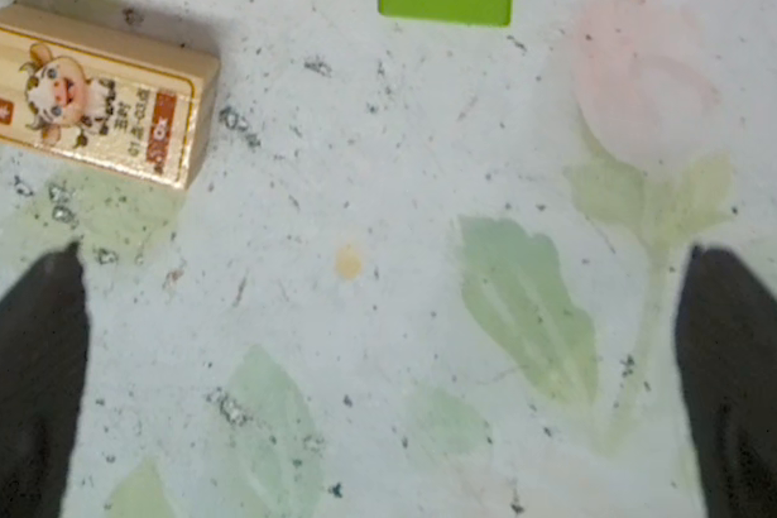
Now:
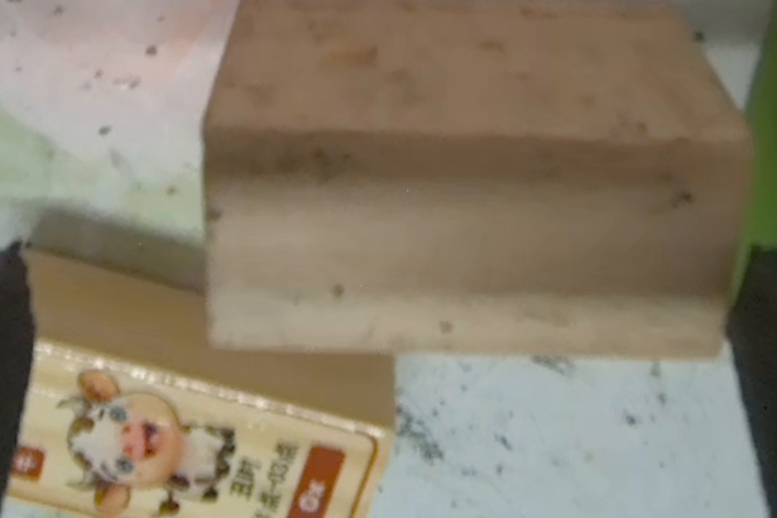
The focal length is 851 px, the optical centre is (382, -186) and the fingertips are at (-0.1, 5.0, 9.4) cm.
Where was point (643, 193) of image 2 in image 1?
out of view
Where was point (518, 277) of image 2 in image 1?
out of view
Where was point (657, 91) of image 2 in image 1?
out of view
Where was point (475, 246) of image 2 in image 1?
out of view
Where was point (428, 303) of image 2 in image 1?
out of view
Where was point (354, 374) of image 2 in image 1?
[182, 49]
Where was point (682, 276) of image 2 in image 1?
out of view
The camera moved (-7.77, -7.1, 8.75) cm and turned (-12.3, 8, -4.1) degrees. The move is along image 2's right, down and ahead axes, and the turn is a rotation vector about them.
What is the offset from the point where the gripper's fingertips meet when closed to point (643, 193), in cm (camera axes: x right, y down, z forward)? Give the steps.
Match in image 1: out of view, so can't triangulate
Depth ~ 9.6 cm
Right of the camera ~ 2.9 cm
Down from the camera ~ 4.0 cm
Offset = (right, down, depth) - fingertips = (2.9, 4.0, 9.6) - (-0.1, 5.0, 9.4) = (3.0, -1.0, 0.2) cm
Between the fingers? maybe
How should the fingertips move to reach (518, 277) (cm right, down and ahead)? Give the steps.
Match in image 1: out of view, so can't triangulate
Depth ~ 9.9 cm
Right of the camera ~ 1.6 cm
Down from the camera ~ 5.0 cm
Offset = (right, down, depth) - fingertips = (1.6, 5.0, 9.9) - (-0.1, 5.0, 9.4) = (1.7, 0.0, 0.5) cm
Between the fingers? yes
